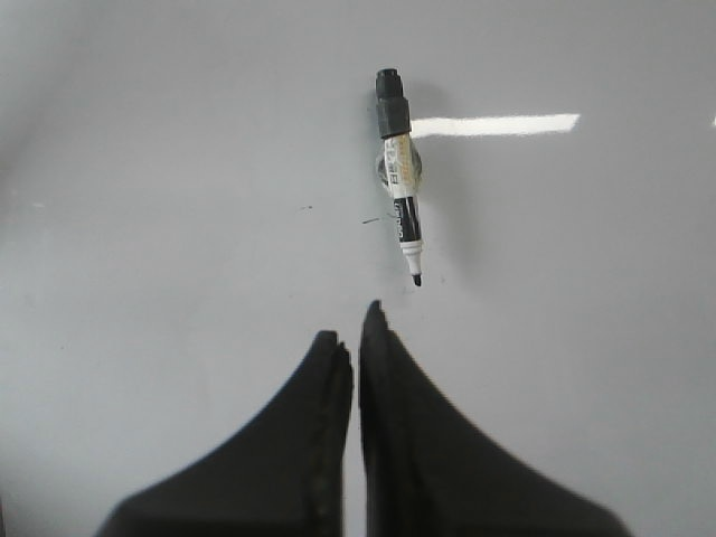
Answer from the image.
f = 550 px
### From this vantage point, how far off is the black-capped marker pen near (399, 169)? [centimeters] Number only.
34.2

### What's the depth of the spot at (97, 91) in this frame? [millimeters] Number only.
353

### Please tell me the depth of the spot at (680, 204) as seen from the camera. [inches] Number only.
14.7

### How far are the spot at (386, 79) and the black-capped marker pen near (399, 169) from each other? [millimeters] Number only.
54

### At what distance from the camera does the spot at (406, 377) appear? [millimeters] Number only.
92

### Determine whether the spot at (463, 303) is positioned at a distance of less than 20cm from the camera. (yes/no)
No

